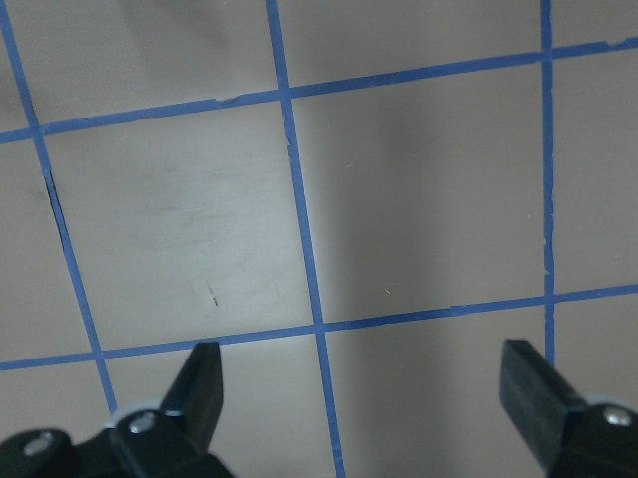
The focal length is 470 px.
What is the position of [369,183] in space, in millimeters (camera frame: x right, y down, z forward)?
(41, -52, 450)

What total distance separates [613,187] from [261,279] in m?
0.356

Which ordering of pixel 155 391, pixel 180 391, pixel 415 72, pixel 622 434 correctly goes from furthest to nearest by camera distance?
pixel 155 391 > pixel 415 72 > pixel 180 391 > pixel 622 434

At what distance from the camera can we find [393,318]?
0.485 meters

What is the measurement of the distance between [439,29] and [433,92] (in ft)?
0.176

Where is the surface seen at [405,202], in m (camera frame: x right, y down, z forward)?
(0.076, -0.034, 0.455)

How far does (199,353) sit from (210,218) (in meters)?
0.339

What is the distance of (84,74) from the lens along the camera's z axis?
427mm

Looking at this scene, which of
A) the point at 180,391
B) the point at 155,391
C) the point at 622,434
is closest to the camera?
the point at 622,434

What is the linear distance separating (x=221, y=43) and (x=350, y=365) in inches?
13.55

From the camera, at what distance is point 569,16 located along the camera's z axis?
0.412 metres

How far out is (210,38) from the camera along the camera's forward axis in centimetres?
41.8

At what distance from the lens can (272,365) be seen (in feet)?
1.639

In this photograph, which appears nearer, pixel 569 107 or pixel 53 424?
pixel 569 107

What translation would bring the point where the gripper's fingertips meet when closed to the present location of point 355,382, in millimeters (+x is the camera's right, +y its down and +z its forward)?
(19, 119, 345)

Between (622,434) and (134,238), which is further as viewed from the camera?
(134,238)

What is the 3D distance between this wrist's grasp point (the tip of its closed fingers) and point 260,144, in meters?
0.318

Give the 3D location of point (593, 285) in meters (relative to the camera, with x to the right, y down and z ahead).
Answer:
(0.272, 0.049, 0.474)

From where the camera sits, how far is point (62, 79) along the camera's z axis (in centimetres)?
42.8

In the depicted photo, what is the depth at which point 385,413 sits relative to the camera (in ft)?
1.684

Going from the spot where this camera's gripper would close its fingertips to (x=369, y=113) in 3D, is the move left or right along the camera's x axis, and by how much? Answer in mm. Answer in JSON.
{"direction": "right", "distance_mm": 28}

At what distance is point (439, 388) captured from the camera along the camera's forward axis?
1.658ft

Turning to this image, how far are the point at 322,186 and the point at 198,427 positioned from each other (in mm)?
347

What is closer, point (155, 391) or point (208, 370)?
point (208, 370)

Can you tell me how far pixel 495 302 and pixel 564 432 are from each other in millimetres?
394

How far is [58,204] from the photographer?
0.457m

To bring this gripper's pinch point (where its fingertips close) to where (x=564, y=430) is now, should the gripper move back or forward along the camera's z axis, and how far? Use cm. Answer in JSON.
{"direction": "back", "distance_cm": 5.4}
